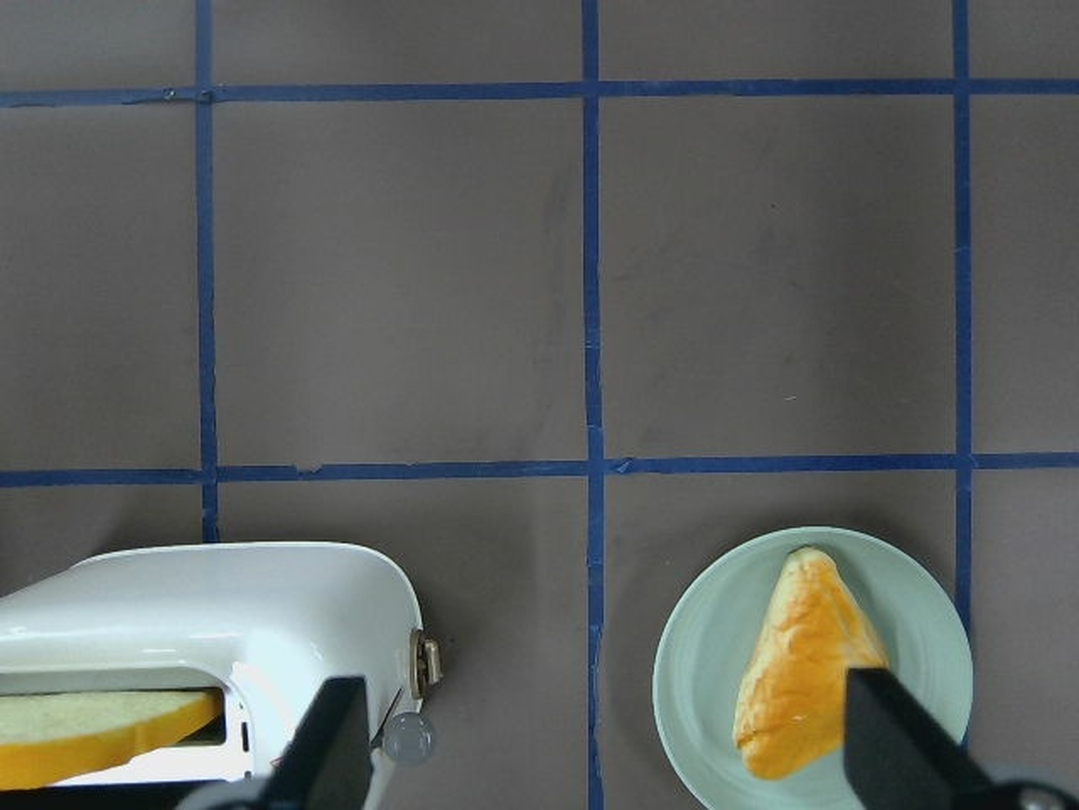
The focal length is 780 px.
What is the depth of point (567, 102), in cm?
49.0
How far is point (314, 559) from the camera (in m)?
0.45
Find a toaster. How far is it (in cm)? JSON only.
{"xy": [221, 606], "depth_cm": 36.0}
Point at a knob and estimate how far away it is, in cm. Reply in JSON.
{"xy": [405, 736], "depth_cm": 35.7}
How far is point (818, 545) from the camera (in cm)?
49.1
